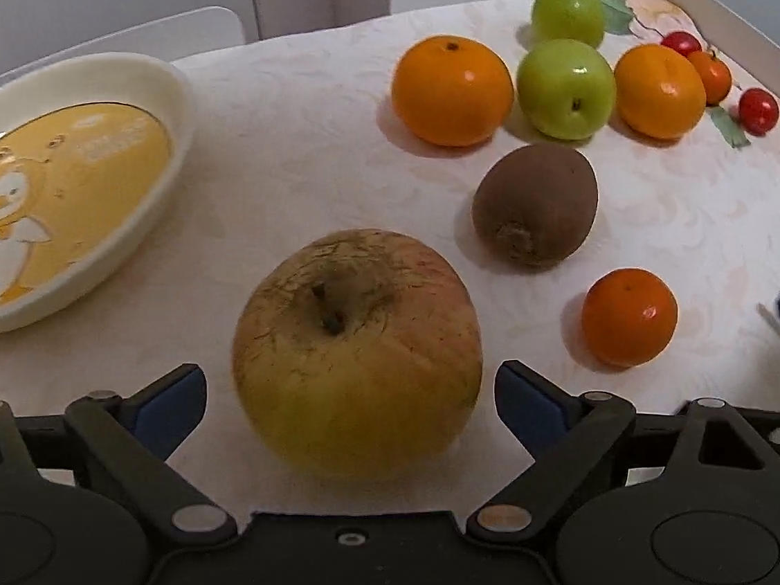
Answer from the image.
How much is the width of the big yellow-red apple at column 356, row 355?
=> 2.5 inches
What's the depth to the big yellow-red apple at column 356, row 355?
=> 4.6 inches
